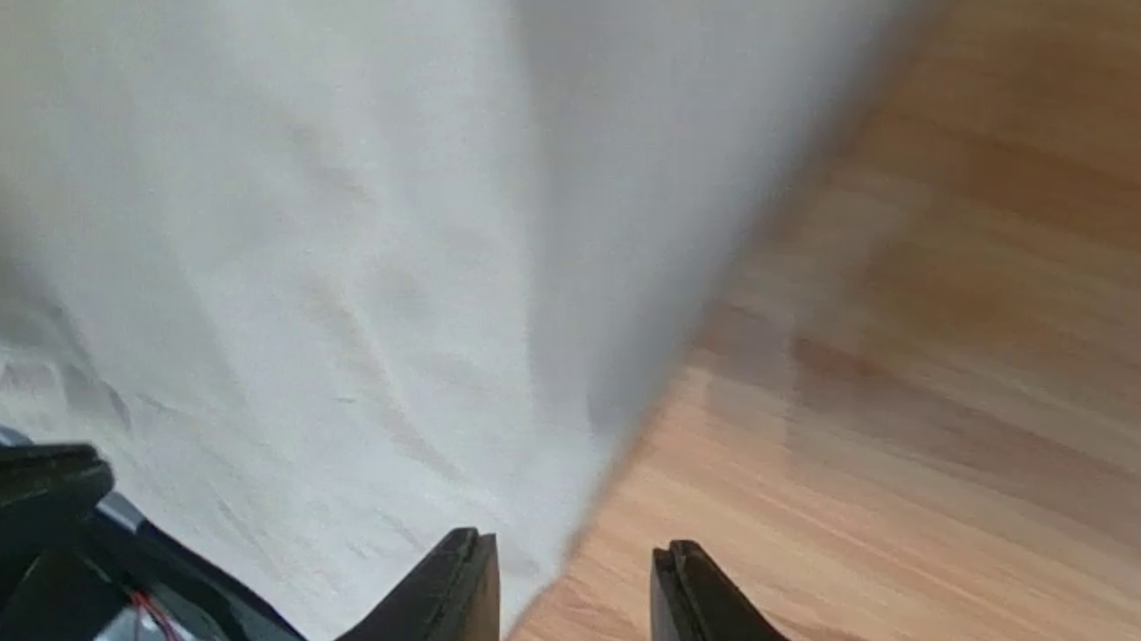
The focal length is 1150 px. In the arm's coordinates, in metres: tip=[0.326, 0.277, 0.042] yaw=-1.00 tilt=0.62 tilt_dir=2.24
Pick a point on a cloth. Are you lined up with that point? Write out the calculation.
Cloth: at (323, 82)
Spot straight below the gripper: (680, 409)
Error right in the picture ~ -0.056 m
Error up in the picture ~ 0.035 m
Picture right, in the arm's axes = (cos(yaw), sin(yaw)) = (cos(-1.00), sin(-1.00)) = (0.540, -0.841)
Picture up, in the arm's axes = (-sin(yaw), cos(yaw)) = (0.841, 0.540)
Move = error right * picture right + error up * picture up = -0.056 * (0.540, -0.841) + 0.035 * (0.841, 0.540) = (-0.001, 0.066) m
Target = tip + move = (0.326, 0.277) + (-0.001, 0.066) = (0.325, 0.343) m
Length of the move = sqrt((-0.001)**2 + 0.066**2) = 0.066 m
Lined up (within 0.02 m)? 0.066 >= 0.02, so no
